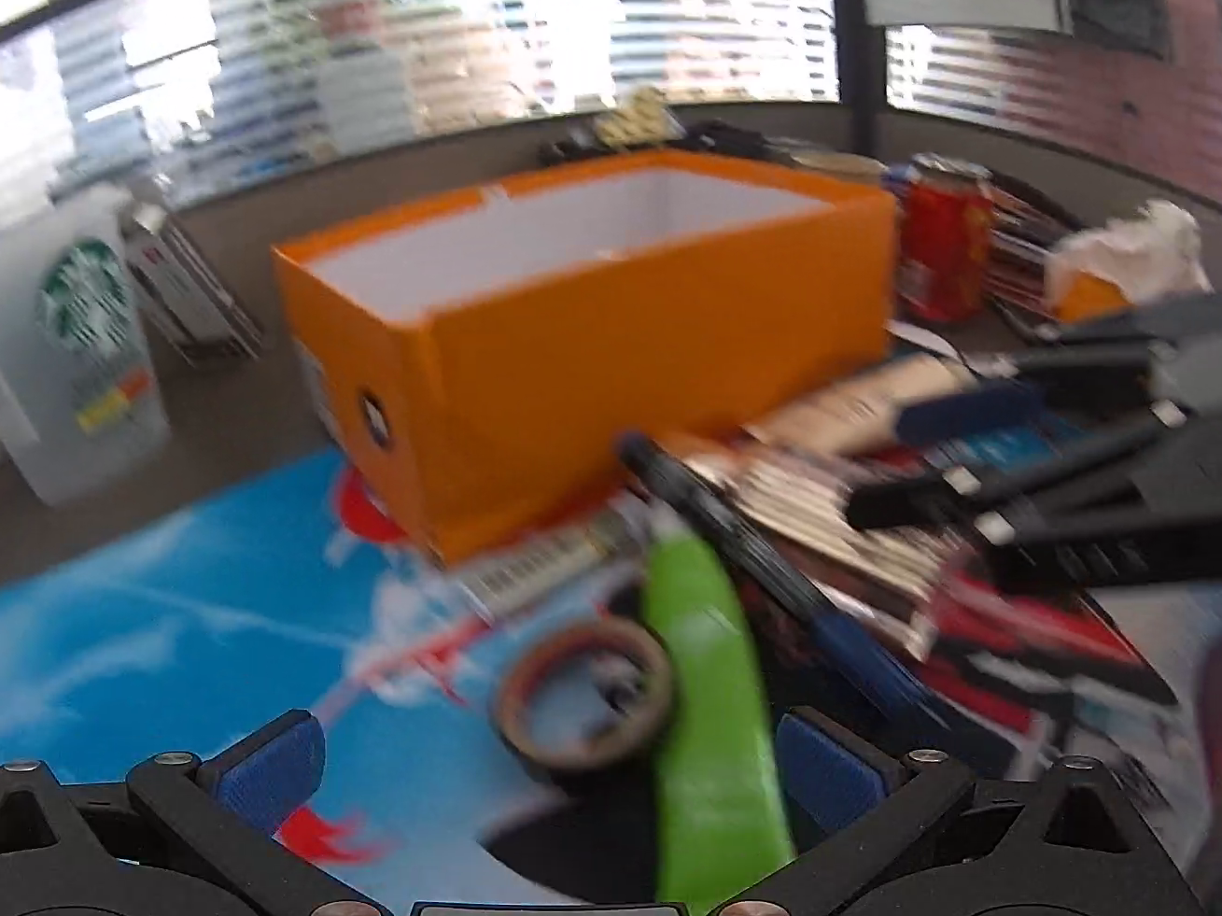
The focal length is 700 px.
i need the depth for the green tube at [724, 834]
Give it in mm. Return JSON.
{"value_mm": 167}
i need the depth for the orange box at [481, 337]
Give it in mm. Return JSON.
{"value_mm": 232}
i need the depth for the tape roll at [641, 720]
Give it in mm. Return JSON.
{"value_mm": 191}
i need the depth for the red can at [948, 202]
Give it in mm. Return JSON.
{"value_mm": 364}
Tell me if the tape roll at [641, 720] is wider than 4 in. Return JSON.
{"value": false}
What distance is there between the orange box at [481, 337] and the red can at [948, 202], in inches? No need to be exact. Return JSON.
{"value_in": 14}
